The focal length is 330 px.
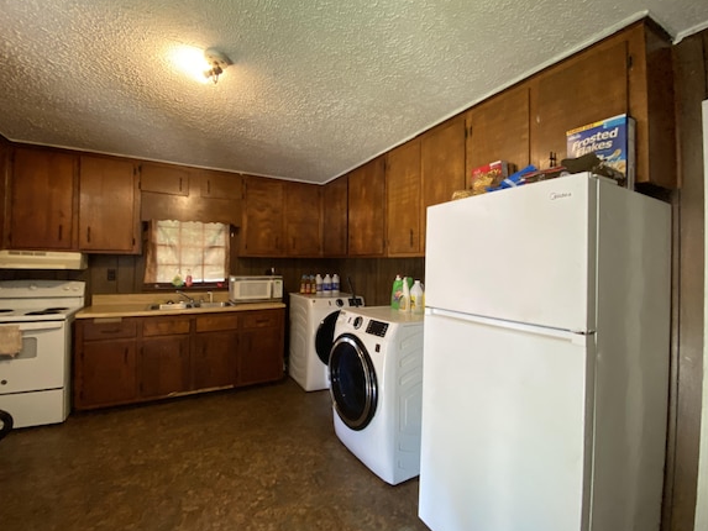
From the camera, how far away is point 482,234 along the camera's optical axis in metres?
1.34

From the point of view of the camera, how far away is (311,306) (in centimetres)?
335

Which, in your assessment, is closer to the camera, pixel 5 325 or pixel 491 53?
pixel 491 53

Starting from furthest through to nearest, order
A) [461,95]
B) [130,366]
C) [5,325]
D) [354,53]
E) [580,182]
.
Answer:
[130,366] > [5,325] > [461,95] > [354,53] > [580,182]

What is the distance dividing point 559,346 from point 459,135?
149 centimetres

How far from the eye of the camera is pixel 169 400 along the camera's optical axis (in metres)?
3.12

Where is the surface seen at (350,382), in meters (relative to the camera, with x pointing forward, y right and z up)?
(2.34, -0.03, -0.82)

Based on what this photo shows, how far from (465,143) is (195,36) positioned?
61.4 inches

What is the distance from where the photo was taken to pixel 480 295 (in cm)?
136

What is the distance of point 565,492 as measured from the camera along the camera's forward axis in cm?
109

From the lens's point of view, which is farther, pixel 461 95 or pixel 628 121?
pixel 461 95

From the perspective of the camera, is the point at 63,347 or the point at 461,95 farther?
the point at 63,347

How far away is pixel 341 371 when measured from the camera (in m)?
2.41

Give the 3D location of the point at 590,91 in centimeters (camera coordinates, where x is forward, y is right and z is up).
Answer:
(147, 105, 77)

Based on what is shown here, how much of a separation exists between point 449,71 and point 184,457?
2.89 meters

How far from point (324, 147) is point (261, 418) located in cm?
239

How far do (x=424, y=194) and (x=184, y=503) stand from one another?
7.94 ft

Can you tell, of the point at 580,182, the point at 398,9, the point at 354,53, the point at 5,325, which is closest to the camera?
the point at 580,182

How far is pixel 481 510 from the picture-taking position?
1.36m

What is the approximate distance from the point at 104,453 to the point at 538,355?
9.12ft

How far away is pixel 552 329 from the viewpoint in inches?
44.2

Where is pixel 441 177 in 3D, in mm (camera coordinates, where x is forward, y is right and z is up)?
(2252, 598, 607)

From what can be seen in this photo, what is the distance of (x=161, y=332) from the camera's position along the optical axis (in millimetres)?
3011
